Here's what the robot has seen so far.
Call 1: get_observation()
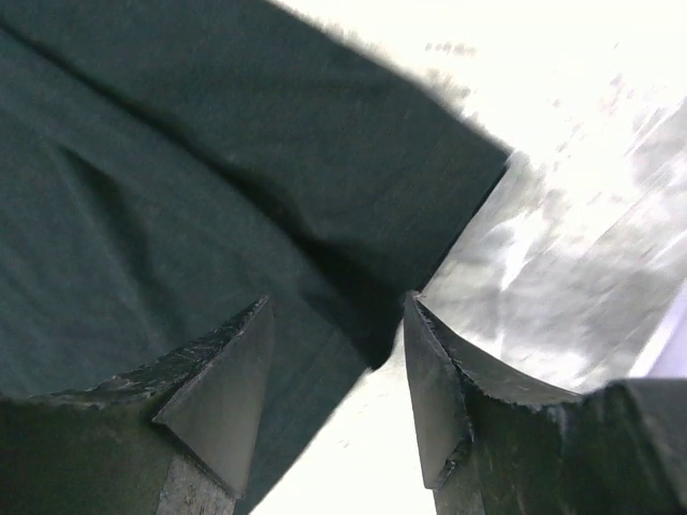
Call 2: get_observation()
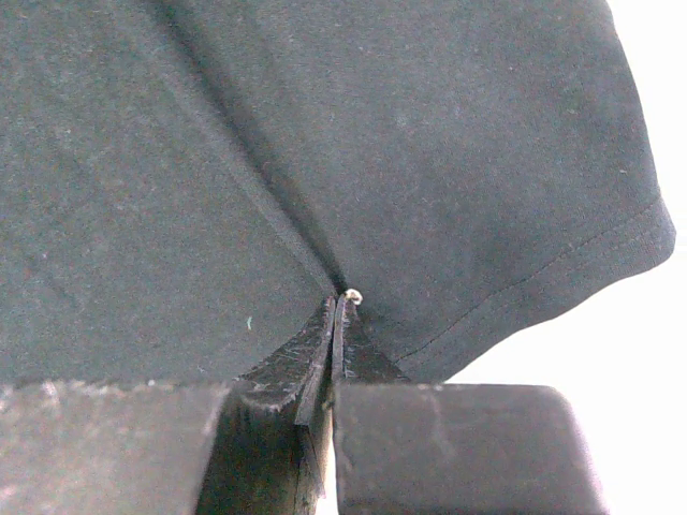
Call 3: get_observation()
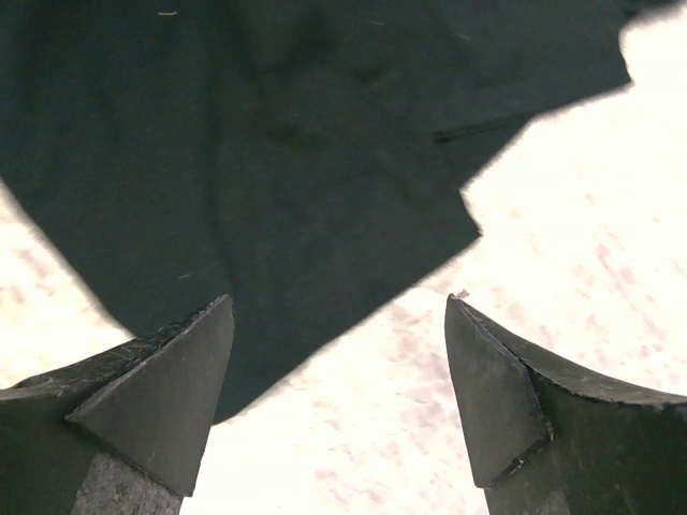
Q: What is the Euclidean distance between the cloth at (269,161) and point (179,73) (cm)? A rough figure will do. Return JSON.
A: {"estimate_cm": 8}
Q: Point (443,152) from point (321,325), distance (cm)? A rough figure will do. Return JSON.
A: {"estimate_cm": 14}
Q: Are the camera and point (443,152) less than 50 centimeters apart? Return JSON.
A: {"estimate": true}
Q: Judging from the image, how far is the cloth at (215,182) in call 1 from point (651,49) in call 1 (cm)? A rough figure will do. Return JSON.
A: {"estimate_cm": 15}
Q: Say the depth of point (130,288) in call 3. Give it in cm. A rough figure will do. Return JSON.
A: {"estimate_cm": 27}
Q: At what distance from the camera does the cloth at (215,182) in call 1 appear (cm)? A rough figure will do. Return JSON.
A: {"estimate_cm": 16}
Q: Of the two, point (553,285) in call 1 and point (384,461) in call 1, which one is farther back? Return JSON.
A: {"estimate": "point (384,461) in call 1"}
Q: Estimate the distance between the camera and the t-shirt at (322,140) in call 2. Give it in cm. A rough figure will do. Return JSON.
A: {"estimate_cm": 12}
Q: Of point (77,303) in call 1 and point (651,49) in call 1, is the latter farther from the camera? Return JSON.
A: {"estimate": false}
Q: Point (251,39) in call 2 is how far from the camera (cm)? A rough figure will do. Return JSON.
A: {"estimate_cm": 11}
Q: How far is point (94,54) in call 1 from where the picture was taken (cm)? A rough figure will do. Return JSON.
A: {"estimate_cm": 16}
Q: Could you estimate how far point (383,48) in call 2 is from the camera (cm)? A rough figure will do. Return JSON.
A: {"estimate_cm": 12}
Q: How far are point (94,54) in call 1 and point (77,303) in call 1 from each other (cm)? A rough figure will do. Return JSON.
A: {"estimate_cm": 12}
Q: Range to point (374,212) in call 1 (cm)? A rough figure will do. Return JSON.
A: {"estimate_cm": 16}
